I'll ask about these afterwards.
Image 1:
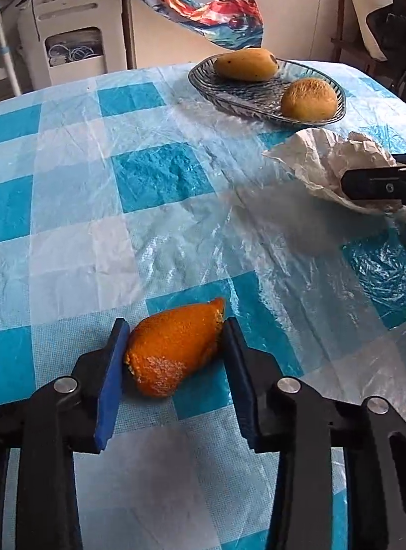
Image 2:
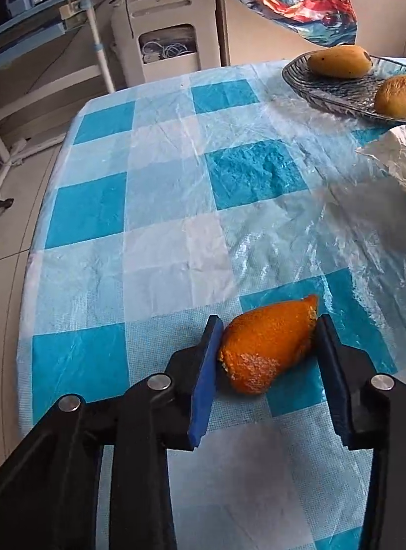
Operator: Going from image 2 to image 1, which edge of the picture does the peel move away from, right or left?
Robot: Right
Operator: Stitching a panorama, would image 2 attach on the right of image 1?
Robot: No
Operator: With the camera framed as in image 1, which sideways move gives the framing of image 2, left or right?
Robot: Left
